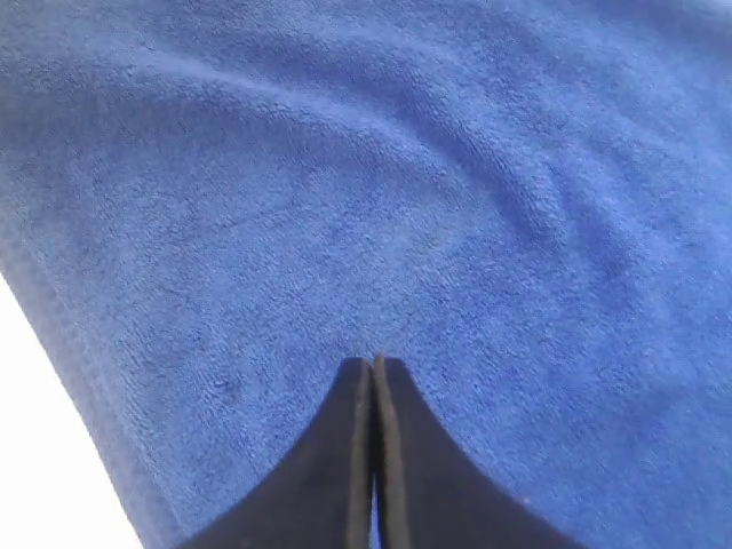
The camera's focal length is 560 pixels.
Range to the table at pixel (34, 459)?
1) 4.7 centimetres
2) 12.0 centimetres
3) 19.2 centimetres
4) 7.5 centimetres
3)
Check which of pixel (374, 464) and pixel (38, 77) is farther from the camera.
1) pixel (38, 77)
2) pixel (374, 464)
1)
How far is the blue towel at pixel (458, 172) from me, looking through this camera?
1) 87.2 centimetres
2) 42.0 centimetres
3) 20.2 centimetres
3)
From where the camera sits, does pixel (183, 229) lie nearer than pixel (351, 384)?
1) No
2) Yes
1)
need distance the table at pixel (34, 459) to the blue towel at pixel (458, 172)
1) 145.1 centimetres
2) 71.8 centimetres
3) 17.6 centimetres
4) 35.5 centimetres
3)
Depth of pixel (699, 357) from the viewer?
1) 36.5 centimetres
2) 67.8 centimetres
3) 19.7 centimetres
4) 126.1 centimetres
3)
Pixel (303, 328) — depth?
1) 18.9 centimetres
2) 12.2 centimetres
1)
